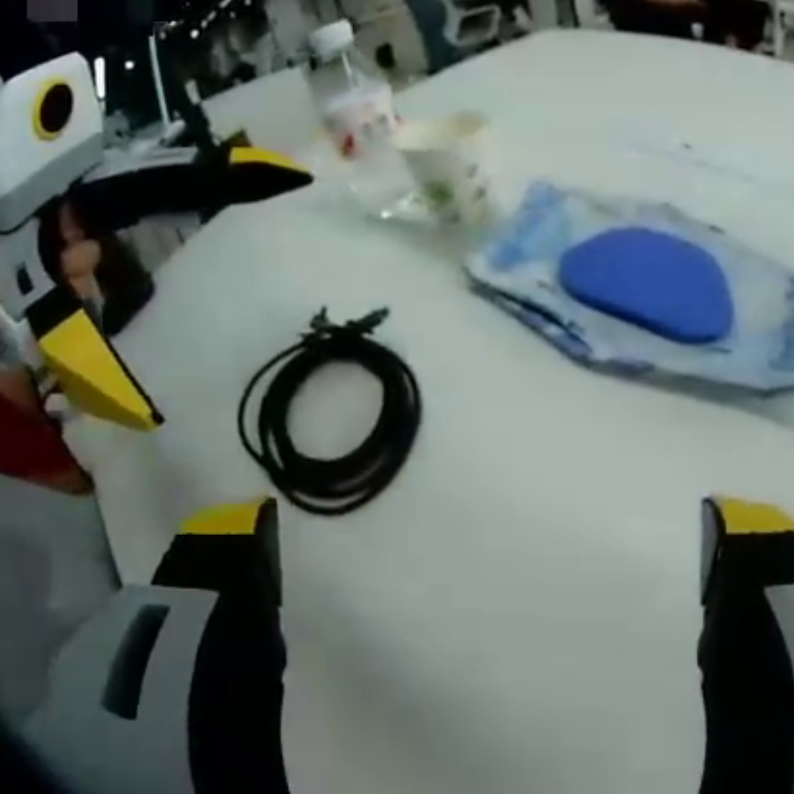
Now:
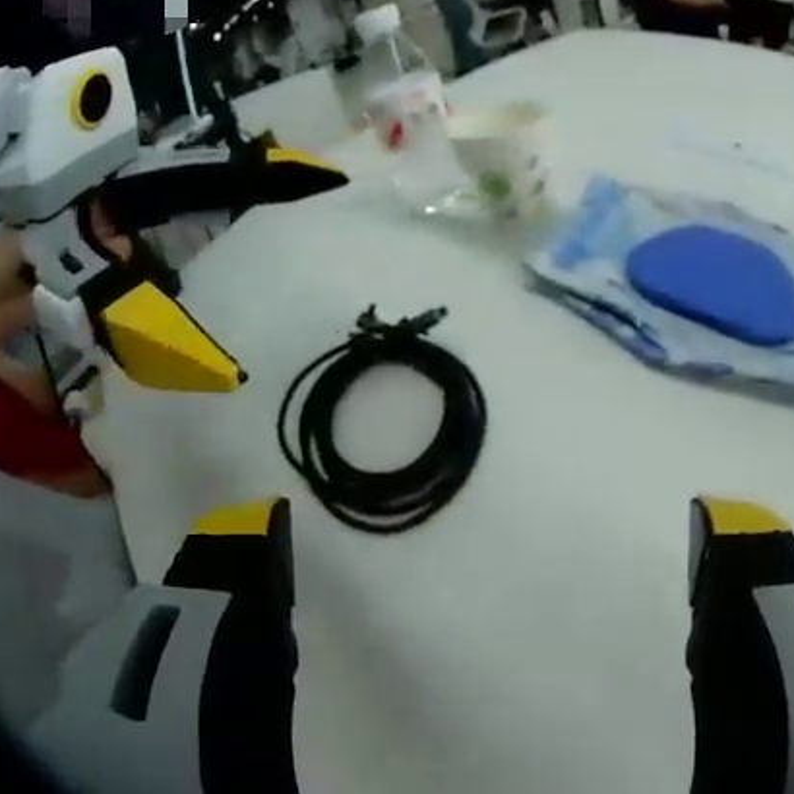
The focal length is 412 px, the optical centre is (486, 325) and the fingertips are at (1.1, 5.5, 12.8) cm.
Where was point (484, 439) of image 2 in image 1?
[419, 430]
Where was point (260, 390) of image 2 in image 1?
[222, 387]
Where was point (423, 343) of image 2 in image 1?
[367, 342]
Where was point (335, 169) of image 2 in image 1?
[302, 169]
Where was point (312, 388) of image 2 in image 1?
[270, 386]
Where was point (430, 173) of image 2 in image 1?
[384, 179]
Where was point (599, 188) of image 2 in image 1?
[538, 193]
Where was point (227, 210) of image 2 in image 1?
[196, 211]
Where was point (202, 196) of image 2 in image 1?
[172, 197]
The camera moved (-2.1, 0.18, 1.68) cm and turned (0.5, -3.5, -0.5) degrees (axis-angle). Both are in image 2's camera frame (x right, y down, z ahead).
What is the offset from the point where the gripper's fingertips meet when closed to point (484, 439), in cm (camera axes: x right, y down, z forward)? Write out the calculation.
Same point in image 1: (419, 430)
Lens distortion: small
Without the rotation = (419, 430) rotated by (-0.5, 3.5, 0.5) degrees = (444, 432)
Parallax in x = 444 - 484 = -40 px
Pixels from centre = 444 - 486 = -42 px
Depth = (focal length · move right - pixels from centre · move ahead) / parallax = (412 · (-2.1) - (-42) · 1.68) / (-40) = (-865.2 - (-70.56)) / (-40) = -794.64 / (-40) = 19.9 cm
Right of the camera ≈ -0.1 cm
Down from the camera ≈ 5.7 cm
From the fingertips = (right, down, depth) - fingertips = (-0.1, 5.7, 19.9) - (1.1, 5.5, 12.8) = (-1.2, 0.2, 7.1) cm
Is that point where the fingertips would close? no
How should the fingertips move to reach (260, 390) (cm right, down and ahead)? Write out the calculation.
Same point in image 1: (222, 387)
Lens distortion: too large to triangulate
Estimated depth ≈ 24.9 cm
Right of the camera ≈ -15.5 cm
Down from the camera ≈ 4.4 cm
From the fingertips = (right, down, depth) - fingertips = (-15.5, 4.4, 24.9) - (1.1, 5.5, 12.8) = (-16.6, -1.1, 12.1) cm
Is that point where the fingertips would close? no
